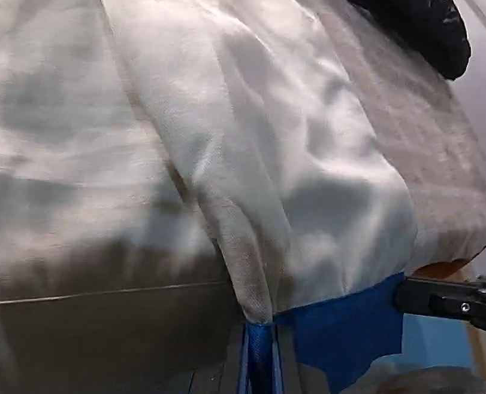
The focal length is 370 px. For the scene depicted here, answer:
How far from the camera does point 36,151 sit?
4.41 inches

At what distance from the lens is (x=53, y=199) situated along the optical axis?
10.8 cm

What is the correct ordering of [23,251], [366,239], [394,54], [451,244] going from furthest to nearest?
[394,54] > [451,244] > [366,239] > [23,251]

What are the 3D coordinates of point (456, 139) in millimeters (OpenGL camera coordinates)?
(291, 86, -444)

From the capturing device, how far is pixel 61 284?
0.098m

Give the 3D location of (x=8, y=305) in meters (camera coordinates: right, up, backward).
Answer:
(-0.067, -0.028, -0.086)

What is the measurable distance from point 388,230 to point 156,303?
13.1 centimetres

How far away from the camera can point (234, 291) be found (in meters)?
0.137

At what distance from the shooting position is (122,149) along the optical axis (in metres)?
0.134

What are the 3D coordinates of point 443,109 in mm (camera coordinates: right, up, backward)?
(284, 134, -467)

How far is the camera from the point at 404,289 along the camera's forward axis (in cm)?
18.8

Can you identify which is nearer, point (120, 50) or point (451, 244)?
point (120, 50)

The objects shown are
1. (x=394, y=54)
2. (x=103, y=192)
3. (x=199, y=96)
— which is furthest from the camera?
(x=394, y=54)

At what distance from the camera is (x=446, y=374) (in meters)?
0.594

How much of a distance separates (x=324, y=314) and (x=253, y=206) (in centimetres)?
5.8

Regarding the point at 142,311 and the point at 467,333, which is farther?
the point at 467,333

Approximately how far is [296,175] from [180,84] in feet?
0.216

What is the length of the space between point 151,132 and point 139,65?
0.107 ft

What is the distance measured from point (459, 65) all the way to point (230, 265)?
0.582 meters

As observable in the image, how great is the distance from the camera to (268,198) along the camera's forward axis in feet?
0.489

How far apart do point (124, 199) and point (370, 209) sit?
0.408ft

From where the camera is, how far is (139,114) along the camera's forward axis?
14.8cm

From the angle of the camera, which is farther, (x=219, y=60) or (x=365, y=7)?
(x=365, y=7)
